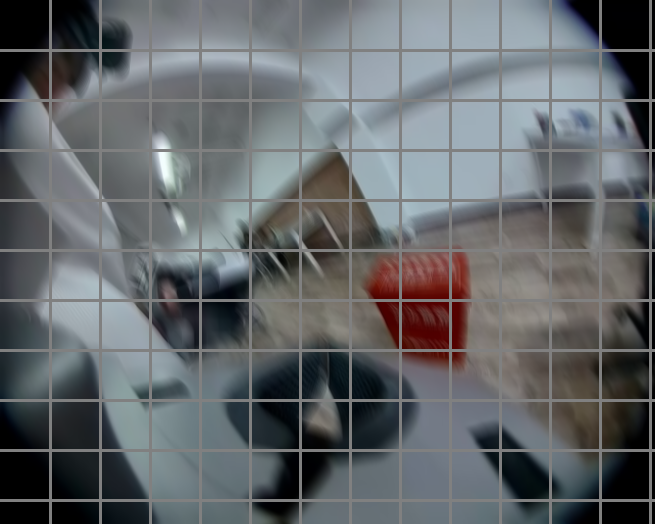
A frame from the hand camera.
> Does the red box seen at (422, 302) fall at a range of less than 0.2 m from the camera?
Nope.
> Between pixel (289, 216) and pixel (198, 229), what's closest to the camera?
In the comparison between pixel (289, 216) and pixel (198, 229), the closer to the camera is pixel (289, 216).
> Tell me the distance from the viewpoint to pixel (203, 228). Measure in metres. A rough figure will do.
The camera depth at pixel (203, 228) is 4.6 m.
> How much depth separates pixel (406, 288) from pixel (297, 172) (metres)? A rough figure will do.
The distance from the camera to pixel (297, 172) minus the distance to pixel (406, 288) comes out to 1.8 m.
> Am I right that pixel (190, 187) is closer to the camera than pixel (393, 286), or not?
Nope.
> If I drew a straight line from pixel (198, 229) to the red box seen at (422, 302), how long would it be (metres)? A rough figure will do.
The distance separating pixel (198, 229) and the red box seen at (422, 302) is roughly 6.5 m.
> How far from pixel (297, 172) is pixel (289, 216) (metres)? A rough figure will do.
The straight-line distance between pixel (289, 216) and pixel (297, 172) is 1.1 m.
